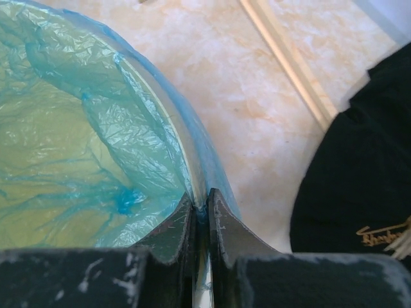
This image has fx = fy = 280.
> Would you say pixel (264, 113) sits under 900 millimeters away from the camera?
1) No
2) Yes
2) Yes
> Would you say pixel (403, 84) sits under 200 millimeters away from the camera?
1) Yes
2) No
2) No
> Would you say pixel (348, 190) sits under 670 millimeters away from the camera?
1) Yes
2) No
1) Yes
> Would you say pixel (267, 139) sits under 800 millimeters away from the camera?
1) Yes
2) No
1) Yes
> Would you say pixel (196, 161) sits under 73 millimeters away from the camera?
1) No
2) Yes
1) No
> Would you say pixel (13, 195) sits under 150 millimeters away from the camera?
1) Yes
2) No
2) No
